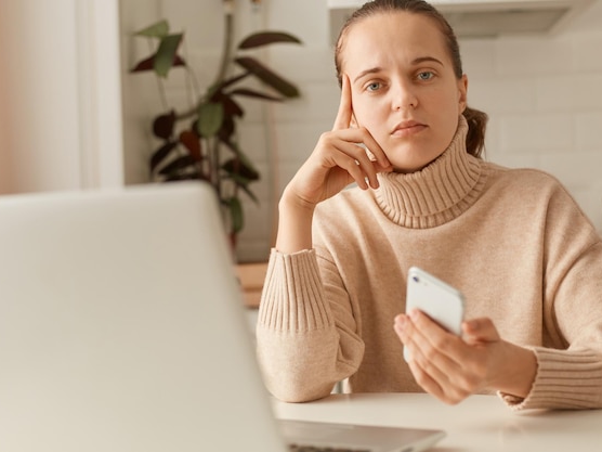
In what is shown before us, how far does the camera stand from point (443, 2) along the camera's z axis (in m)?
2.52

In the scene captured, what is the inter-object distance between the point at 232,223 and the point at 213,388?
235cm

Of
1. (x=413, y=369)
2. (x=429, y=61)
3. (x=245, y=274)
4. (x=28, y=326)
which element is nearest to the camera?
(x=28, y=326)

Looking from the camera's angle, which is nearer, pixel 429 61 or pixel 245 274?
pixel 429 61

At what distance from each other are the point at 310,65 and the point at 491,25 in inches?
22.5

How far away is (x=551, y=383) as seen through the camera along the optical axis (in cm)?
112

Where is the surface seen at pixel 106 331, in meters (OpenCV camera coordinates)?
(-0.12, 0.06, 0.58)

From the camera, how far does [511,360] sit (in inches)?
43.2

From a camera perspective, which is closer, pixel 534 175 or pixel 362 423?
pixel 362 423

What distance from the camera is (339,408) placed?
121cm

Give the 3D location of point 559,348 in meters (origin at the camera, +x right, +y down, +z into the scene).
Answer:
(0.41, 0.19, 1.51)

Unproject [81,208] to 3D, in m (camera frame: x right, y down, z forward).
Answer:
(-0.13, -0.01, 0.56)

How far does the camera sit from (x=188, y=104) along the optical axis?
3.04 m

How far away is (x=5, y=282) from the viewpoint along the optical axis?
582mm

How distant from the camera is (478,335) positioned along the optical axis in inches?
40.7

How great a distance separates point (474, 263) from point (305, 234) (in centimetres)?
28

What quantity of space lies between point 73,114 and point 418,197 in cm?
135

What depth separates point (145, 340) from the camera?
0.58 metres

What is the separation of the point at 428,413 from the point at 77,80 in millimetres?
1735

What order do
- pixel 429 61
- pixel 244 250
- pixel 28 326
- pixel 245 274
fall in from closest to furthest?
1. pixel 28 326
2. pixel 429 61
3. pixel 245 274
4. pixel 244 250

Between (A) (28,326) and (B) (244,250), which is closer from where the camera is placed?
(A) (28,326)

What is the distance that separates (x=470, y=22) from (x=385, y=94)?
4.78ft

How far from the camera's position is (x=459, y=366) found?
1014 mm
